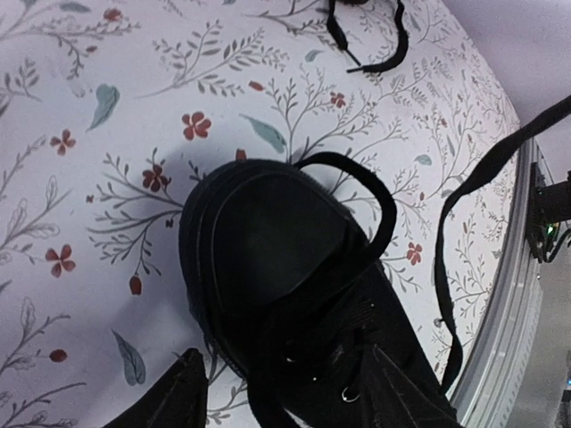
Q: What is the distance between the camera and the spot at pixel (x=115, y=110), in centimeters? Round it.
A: 13 cm or so.
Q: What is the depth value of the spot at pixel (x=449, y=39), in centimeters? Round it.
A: I'd estimate 36 cm.
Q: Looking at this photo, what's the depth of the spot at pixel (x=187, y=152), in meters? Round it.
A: 0.14 m from the camera.
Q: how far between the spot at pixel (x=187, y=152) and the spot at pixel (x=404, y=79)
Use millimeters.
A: Estimated: 217 mm.
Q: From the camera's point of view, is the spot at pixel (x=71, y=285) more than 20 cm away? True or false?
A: False.
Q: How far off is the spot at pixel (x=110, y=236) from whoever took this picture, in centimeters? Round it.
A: Approximately 12 cm.
